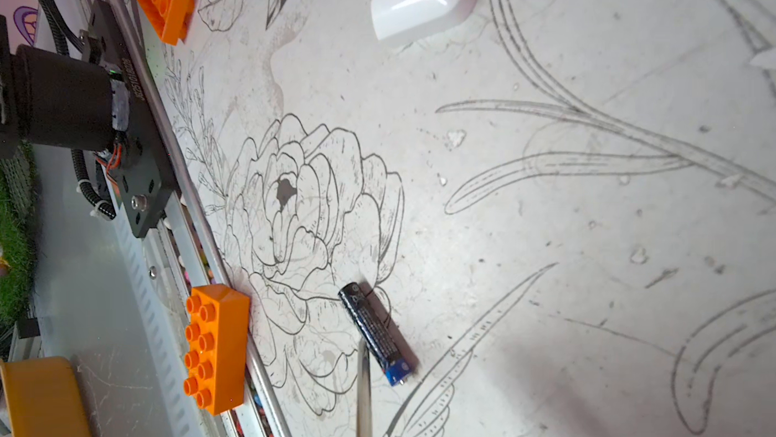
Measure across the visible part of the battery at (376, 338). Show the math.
Actual size ~ 4.4 cm
Edges: (344, 286), (403, 380)
Size in the image = sqrt((403 - 344)**2 + (380 - 286)**2) = 111 px
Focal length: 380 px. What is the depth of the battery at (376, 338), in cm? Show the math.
Depth = focal length * actual size / size in the image = 380 * 4.4 / 111 = 15.1 cm
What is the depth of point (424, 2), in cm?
12.5
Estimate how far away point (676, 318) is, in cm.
9.6
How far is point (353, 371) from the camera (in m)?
0.17
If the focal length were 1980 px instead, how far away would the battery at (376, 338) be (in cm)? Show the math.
Depth = focal length * actual size / size in the image = 1980 * 4.4 / 111 = 78.5 cm
